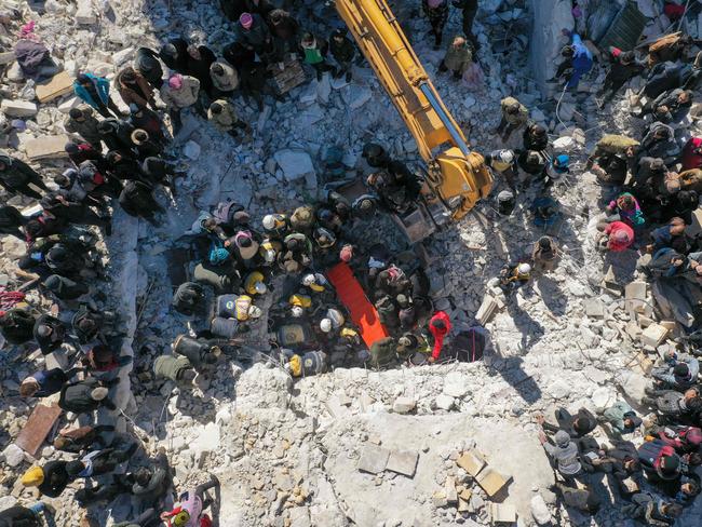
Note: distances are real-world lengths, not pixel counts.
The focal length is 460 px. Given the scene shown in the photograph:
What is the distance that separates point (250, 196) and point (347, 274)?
289 cm

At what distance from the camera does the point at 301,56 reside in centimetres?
1076

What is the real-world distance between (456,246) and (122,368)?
7.58 metres

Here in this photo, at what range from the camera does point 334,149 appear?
10633 millimetres

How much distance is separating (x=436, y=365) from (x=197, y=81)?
758cm

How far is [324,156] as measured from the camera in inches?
425

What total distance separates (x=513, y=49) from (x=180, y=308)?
10121 mm

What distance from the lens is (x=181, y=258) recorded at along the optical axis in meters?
10.1

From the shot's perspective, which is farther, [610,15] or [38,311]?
[610,15]

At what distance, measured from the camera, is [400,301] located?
9219 millimetres

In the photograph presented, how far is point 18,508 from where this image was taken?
787 cm

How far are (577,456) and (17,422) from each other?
10393mm

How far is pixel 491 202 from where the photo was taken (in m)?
10.7

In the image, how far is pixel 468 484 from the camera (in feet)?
25.9

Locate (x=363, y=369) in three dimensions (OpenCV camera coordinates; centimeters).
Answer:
(26, 222, 957)

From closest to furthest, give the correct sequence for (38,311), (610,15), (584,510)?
(584,510)
(38,311)
(610,15)

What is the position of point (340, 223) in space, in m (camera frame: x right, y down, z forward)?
(-0.21, -0.82, 9.32)

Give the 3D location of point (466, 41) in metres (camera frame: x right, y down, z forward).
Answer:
(2.40, -4.64, 9.59)

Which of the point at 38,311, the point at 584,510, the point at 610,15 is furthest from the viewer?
the point at 610,15

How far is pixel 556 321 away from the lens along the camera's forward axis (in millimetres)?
9789

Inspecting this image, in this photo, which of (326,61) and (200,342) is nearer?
(200,342)

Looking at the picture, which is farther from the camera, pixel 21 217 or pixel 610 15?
pixel 610 15

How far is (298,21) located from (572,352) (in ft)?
32.1
